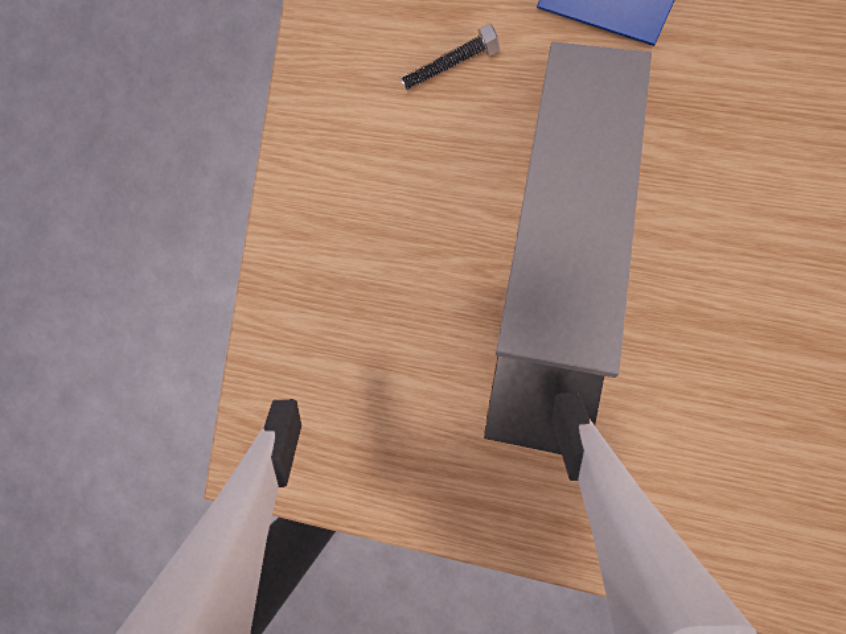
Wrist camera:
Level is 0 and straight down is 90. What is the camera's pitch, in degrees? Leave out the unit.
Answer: 82
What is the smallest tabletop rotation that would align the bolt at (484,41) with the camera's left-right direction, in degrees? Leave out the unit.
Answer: 24
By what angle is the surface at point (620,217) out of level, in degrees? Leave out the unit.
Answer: 21
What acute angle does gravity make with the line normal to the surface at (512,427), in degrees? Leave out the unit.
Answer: 0
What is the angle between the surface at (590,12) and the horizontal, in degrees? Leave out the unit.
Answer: 21
